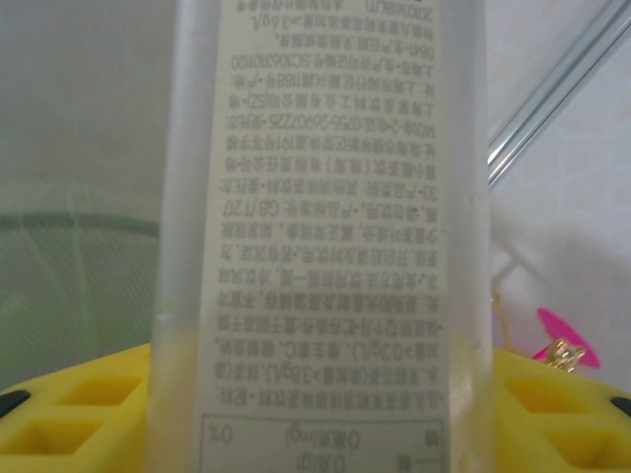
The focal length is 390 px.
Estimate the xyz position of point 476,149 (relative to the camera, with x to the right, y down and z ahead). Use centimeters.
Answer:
(2.6, -1.4, 6.1)

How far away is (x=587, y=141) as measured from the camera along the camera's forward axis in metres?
0.478

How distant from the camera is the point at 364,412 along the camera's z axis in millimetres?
51

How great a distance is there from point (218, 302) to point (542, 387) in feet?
0.187

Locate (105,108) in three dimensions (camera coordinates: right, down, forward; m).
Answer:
(-0.128, -0.077, 0.233)

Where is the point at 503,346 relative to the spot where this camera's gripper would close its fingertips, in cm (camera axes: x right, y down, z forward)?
(26.6, 12.8, 44.7)

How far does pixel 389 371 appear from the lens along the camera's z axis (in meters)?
0.052

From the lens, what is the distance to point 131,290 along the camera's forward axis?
0.797 feet

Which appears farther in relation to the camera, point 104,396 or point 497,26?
point 497,26

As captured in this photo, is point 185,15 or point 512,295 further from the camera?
point 512,295

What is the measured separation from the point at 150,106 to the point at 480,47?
0.232 m

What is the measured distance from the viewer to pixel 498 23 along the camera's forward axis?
36.2cm

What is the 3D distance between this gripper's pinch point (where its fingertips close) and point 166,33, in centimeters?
21.1

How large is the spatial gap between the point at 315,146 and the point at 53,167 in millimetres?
251

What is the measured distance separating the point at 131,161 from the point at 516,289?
19.81 inches

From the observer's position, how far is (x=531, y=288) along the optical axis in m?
0.519

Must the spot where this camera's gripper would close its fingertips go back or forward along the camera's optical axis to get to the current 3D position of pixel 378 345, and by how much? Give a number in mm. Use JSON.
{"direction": "back", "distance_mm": 42}

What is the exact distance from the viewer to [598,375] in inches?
18.15

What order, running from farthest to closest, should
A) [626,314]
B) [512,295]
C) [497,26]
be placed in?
[512,295] → [626,314] → [497,26]

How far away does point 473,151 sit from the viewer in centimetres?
6.1

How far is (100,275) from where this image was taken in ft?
0.744

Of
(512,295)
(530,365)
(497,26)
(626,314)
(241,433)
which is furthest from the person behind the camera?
(512,295)

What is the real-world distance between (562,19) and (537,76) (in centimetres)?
6.9

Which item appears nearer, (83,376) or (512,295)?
(83,376)

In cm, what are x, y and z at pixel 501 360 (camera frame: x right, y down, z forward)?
(3.7, 2.5, 7.6)

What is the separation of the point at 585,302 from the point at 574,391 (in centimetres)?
50.6

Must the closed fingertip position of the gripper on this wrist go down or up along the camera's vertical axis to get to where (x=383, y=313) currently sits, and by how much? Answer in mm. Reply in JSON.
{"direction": "up", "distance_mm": 19}
